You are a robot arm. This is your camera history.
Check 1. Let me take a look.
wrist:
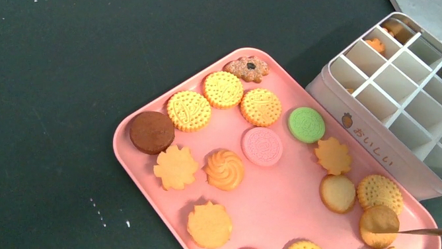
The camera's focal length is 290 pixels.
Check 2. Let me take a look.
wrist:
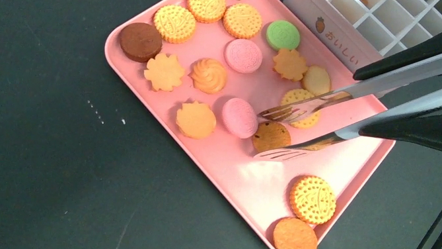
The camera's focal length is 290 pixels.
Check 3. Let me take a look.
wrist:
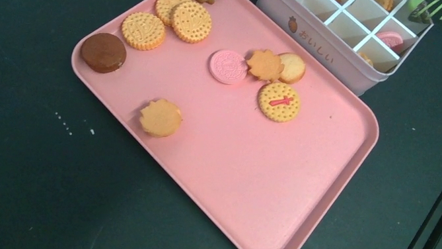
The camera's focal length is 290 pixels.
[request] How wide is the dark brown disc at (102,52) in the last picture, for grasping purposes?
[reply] 0.047 m.
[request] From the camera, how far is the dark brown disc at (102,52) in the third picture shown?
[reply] 0.300 m.
